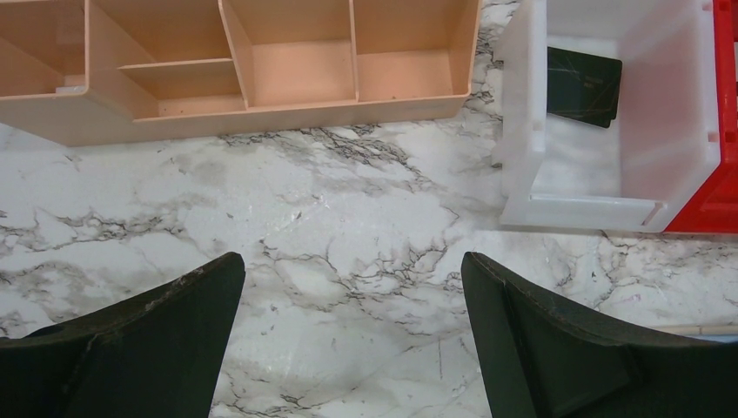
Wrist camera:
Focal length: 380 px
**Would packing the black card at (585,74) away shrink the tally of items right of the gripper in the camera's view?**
yes

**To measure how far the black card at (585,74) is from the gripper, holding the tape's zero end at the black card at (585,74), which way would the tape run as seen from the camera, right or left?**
left

